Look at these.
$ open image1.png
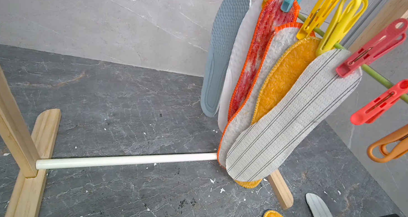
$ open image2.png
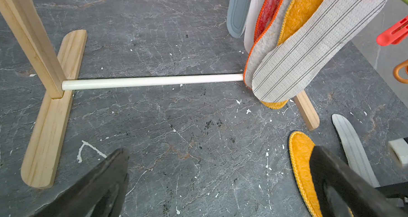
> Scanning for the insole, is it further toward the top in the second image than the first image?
Yes.
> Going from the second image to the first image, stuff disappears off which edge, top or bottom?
Bottom.
